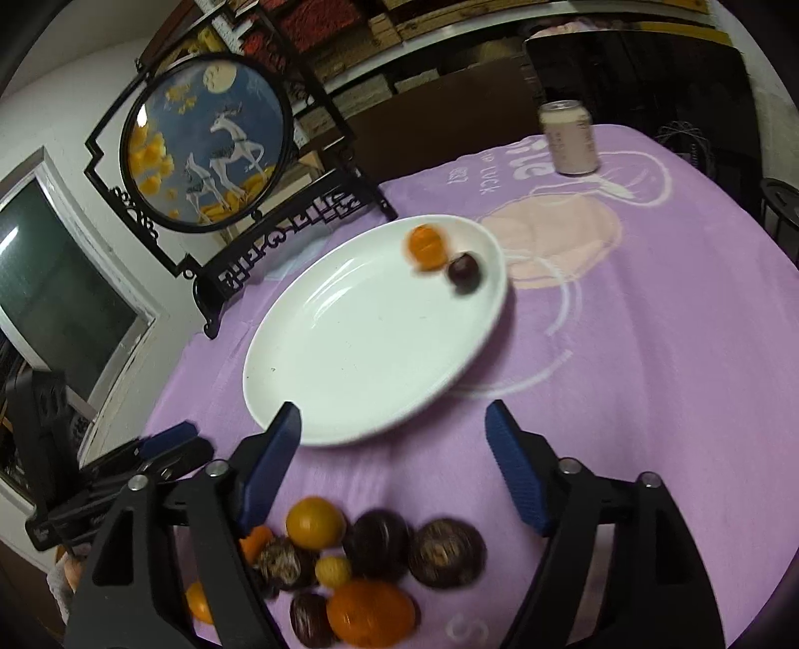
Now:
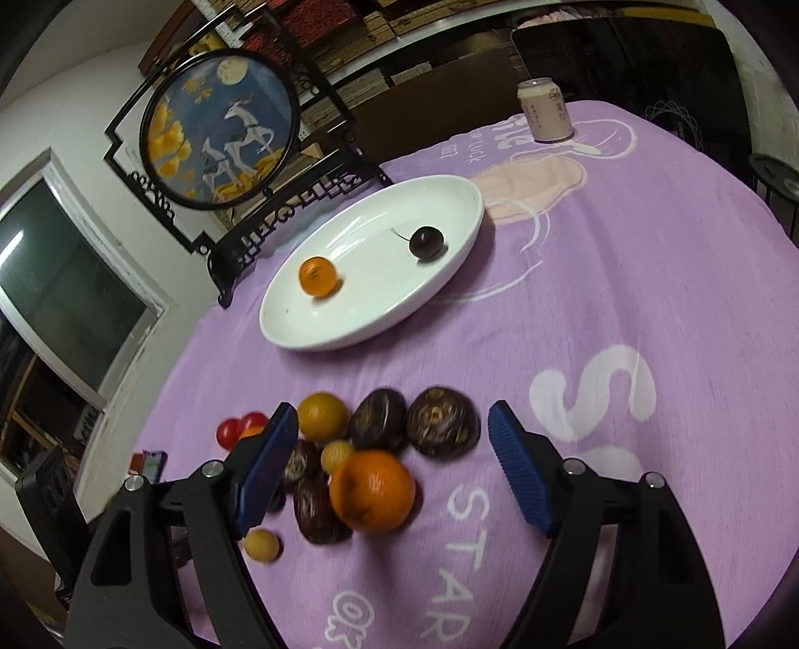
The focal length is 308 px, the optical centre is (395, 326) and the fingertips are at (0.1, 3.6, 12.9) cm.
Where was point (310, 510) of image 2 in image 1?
[308, 631]
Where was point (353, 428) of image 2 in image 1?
[349, 546]
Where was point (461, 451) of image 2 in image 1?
[464, 584]
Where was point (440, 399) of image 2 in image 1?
[446, 536]
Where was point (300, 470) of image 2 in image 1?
[293, 576]
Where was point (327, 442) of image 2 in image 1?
[322, 551]
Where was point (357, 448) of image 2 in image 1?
[354, 572]
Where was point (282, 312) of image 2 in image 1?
[268, 372]
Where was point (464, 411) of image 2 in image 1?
[471, 549]
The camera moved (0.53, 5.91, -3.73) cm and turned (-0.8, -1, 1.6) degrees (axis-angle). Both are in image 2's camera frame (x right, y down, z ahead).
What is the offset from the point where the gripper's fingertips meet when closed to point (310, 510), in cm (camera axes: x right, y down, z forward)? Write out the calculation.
Match in image 1: (308, 631)
Lens distortion: too large to triangulate
Estimated depth ≈ 13.2 cm
Right of the camera ≈ -4.3 cm
Down from the camera ≈ 9.4 cm
Offset = (right, down, depth) - fingertips = (-4.3, 9.4, 13.2) - (0.1, 3.6, 12.9) = (-4.4, 5.8, 0.3) cm
Is that point where the fingertips would close? no
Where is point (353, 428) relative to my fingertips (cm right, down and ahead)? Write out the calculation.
Match in image 1: (349, 546)
Lens distortion: too large to triangulate
Estimated depth ≈ 17.4 cm
Right of the camera ≈ -2.5 cm
Down from the camera ≈ 6.0 cm
Offset = (right, down, depth) - fingertips = (-2.5, 6.0, 17.4) - (0.1, 3.6, 12.9) = (-2.6, 2.4, 4.5) cm
Is that point where the fingertips would close? no
